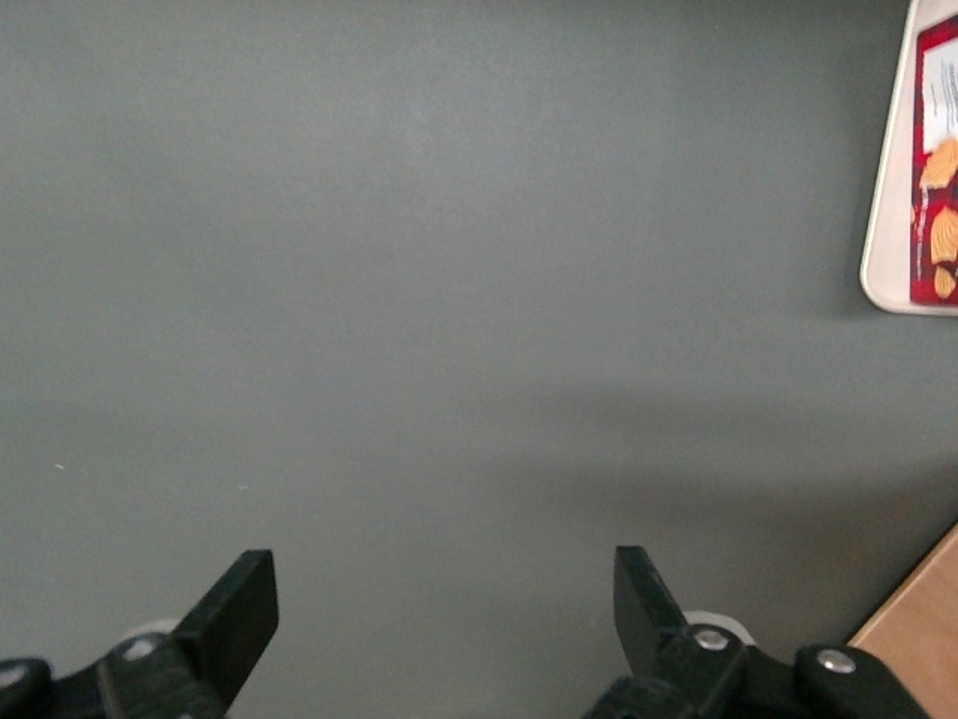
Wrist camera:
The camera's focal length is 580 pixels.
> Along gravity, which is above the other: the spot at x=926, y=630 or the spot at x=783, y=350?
The spot at x=926, y=630
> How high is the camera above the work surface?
53.1 centimetres
